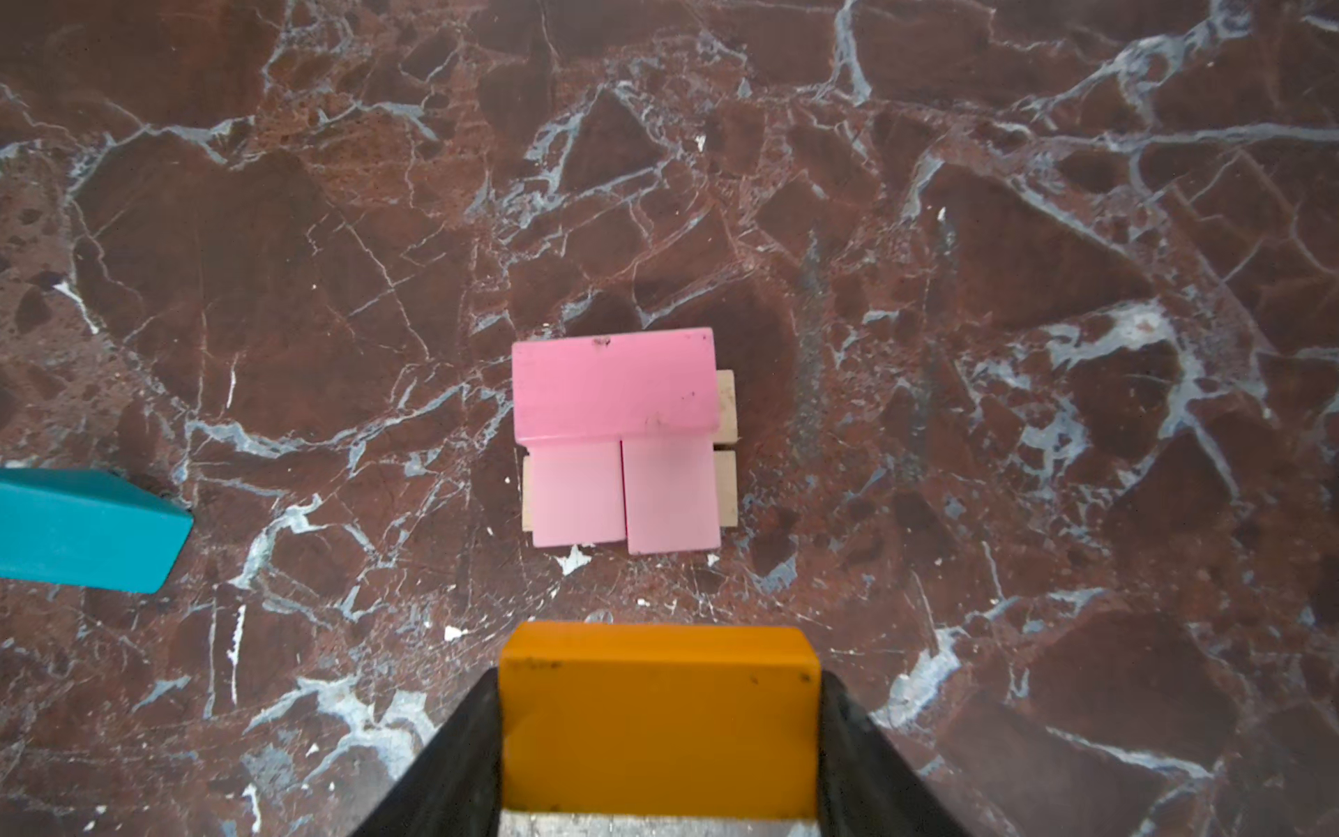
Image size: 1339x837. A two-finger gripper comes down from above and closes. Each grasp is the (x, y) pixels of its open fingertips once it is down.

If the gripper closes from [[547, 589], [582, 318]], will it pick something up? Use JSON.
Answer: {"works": true}

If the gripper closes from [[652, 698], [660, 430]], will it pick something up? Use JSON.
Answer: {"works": false, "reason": "finger_hits_object"}

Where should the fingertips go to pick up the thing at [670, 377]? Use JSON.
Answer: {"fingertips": [[508, 455], [742, 446]]}

